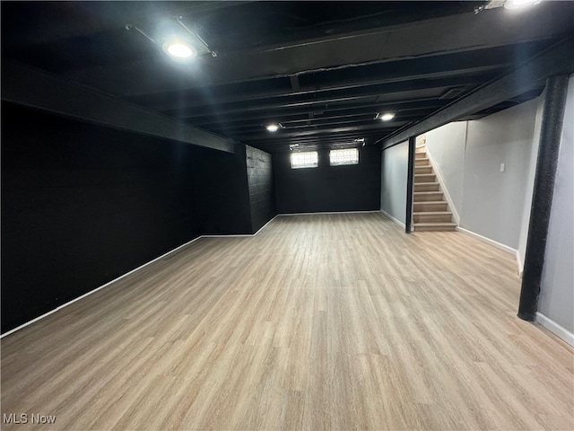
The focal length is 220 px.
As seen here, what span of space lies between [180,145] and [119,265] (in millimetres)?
2701

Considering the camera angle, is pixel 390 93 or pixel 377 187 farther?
pixel 377 187

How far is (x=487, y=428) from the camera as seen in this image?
111 centimetres

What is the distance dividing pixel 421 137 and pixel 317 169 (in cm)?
331

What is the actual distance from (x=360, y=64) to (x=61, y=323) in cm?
361

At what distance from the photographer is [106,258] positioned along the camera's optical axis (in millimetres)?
3006

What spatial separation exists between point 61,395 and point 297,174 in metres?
7.07

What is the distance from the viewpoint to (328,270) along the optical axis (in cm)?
308

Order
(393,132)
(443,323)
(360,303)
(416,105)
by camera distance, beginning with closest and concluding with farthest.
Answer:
(443,323) → (360,303) → (416,105) → (393,132)

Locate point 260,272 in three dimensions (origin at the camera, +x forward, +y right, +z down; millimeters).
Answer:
(3170, -386, 830)

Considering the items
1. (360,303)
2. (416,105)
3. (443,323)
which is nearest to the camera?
(443,323)

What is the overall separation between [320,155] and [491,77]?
548cm

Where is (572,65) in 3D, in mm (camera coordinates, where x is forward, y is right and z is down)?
(1482, 1948, -1018)

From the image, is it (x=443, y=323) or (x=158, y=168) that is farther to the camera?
(x=158, y=168)

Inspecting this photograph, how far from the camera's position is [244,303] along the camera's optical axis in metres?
2.38

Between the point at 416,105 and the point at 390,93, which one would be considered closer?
the point at 390,93

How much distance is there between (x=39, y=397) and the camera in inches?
55.3

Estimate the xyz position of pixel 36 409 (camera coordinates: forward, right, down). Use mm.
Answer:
(1323, -1526, 1182)

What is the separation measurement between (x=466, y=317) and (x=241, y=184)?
4482mm

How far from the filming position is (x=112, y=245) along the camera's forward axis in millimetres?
3111

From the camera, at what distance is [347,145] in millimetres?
6844

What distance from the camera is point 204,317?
85.1 inches

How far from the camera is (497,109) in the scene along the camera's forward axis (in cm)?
350
